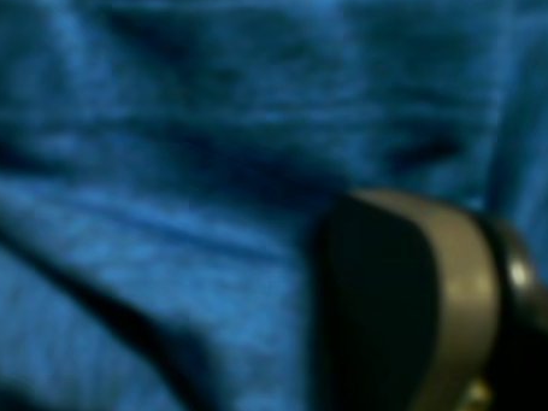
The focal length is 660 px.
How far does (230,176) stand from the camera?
0.330ft

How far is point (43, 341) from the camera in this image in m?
0.104

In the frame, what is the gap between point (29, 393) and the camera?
10.4 cm

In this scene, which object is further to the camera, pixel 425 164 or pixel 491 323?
pixel 425 164

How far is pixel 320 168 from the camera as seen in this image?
103 mm

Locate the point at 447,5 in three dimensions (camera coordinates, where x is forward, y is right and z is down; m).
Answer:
(0.118, 0.026, -0.032)

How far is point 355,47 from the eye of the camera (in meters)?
0.103

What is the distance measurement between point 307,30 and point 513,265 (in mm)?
42

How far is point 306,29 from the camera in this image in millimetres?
98

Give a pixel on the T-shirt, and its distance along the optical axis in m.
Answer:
(186, 150), 0.098 m

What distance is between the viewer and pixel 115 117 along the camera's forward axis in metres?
0.094

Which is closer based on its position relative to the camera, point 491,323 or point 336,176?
point 491,323

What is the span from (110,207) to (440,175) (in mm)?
51

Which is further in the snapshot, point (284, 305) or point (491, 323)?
point (284, 305)

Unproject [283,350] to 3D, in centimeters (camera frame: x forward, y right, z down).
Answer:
(9.8, 0.1, 2.1)

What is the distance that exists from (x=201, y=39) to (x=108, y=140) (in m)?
0.019

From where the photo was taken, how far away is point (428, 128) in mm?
106
